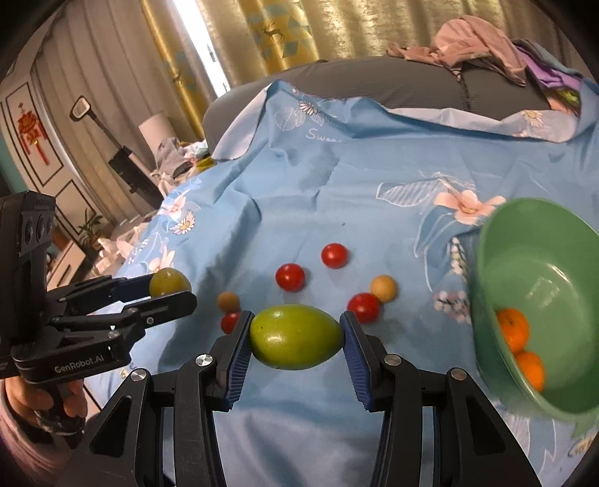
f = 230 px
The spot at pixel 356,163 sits 15.0 inches from the camera.
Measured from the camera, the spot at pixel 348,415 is 5.2 inches away.
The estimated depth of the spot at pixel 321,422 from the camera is 5.0 inches.
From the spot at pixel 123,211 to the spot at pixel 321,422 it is 90.5 inches.
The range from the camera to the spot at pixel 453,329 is 5.6 inches.
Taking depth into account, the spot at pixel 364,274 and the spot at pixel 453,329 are 4.4 inches apart.
